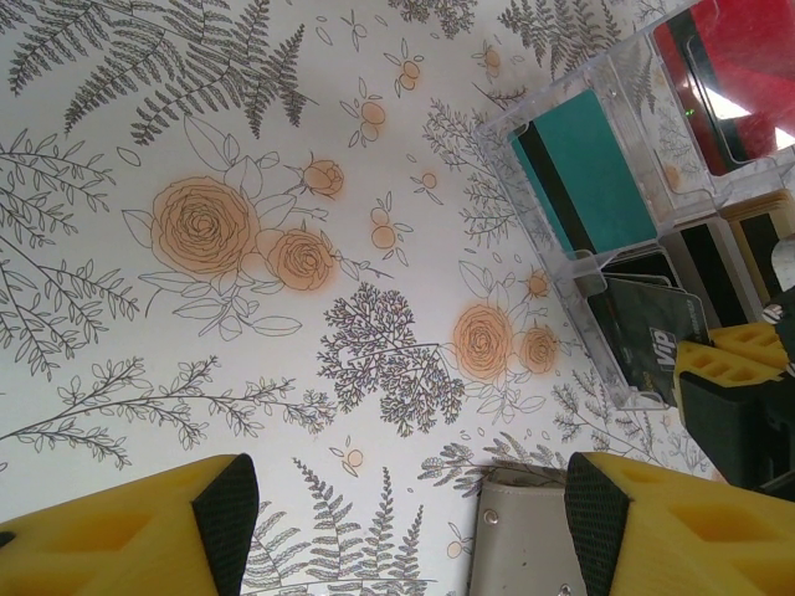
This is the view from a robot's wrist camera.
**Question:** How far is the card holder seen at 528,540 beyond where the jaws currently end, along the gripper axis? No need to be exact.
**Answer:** 9 centimetres.

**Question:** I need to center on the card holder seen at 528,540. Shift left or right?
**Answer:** Right.

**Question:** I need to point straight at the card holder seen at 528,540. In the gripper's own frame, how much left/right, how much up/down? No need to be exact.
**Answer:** Right by 6 centimetres, then down by 14 centimetres.

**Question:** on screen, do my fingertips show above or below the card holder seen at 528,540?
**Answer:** Above.

